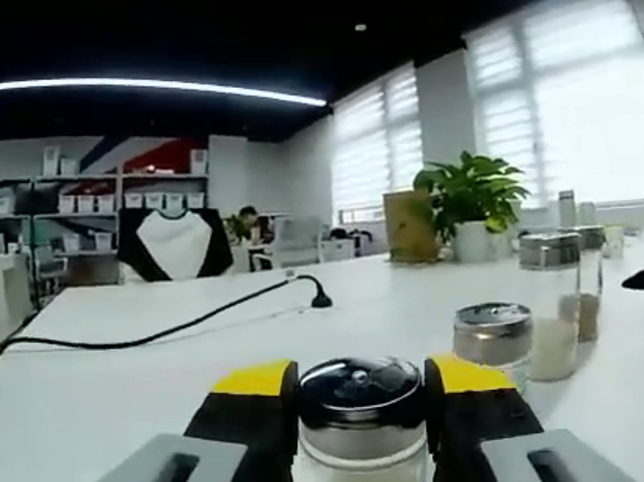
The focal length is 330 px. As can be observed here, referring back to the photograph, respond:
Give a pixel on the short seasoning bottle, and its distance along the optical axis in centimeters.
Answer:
(359, 465), 8.9 centimeters

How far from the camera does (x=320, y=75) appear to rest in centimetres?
357.6

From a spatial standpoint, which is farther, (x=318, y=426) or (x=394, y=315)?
(x=394, y=315)

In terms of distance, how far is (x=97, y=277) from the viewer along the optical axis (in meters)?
3.743

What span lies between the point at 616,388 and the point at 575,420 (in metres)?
0.056

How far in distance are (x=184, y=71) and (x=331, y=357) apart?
12.167 ft

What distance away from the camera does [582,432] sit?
0.129 metres

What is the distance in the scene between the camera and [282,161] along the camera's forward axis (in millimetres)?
5525

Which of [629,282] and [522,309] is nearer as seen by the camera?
[522,309]

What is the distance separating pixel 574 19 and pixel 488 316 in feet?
9.236

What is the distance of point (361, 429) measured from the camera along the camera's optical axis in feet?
0.286

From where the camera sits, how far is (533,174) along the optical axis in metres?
2.087

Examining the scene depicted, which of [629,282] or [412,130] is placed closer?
[629,282]

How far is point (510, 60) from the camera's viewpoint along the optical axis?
82.23 inches

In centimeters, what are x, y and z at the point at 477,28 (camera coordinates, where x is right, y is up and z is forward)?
(135.9, 192.9, 229.1)

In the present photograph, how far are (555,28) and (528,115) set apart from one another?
31.24 inches

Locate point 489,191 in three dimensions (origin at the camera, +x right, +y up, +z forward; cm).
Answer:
(50.1, 14.5, 89.0)

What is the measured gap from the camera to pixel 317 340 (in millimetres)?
400
